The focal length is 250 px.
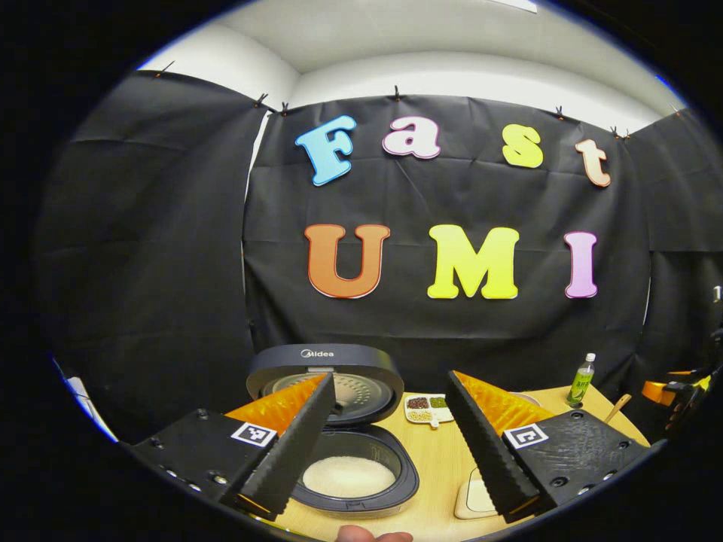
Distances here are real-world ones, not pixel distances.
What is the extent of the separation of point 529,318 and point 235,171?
51.99 inches

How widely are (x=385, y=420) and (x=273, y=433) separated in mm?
617

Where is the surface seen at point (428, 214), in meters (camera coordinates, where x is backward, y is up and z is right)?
(-0.817, 0.234, 0.237)

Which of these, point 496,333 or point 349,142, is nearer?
point 496,333

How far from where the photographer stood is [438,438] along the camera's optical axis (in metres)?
0.432

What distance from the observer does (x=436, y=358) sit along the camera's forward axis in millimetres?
777

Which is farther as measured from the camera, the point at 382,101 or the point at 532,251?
the point at 382,101

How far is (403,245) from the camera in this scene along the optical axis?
84.4 centimetres

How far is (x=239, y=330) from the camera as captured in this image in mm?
877

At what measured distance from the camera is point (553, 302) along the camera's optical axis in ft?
2.098

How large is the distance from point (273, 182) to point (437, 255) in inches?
30.16

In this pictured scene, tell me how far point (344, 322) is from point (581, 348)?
955 mm

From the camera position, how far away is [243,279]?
930mm

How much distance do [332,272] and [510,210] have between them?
0.713 meters

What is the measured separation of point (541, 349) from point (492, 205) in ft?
2.119

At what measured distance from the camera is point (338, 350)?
27.2 cm

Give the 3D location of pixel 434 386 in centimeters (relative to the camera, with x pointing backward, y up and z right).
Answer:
(-77.3, -49.3, 25.5)

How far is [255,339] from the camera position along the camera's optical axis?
0.941 metres

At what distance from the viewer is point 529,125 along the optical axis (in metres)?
0.645

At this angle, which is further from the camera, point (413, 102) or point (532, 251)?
point (413, 102)

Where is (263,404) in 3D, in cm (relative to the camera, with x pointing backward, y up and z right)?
(-9.7, -7.5, -5.3)
